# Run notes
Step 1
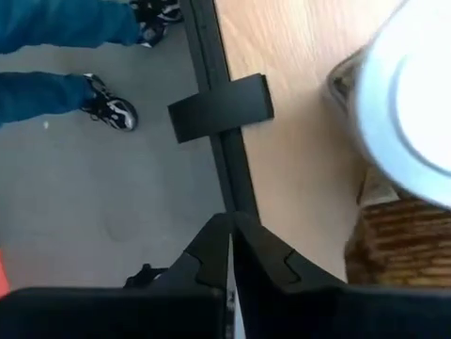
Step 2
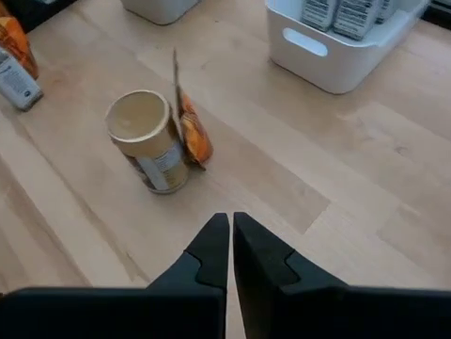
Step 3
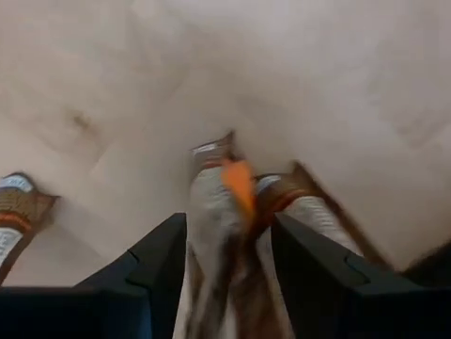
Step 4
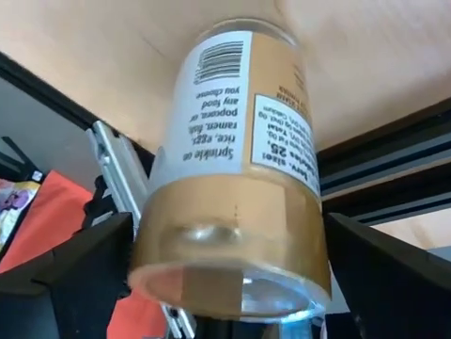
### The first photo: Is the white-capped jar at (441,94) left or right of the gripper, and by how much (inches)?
Right by 1.2 inches

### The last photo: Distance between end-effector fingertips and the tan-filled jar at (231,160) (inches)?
1.4 inches

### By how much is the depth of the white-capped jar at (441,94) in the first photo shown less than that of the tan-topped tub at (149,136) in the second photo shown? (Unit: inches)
7.9 inches

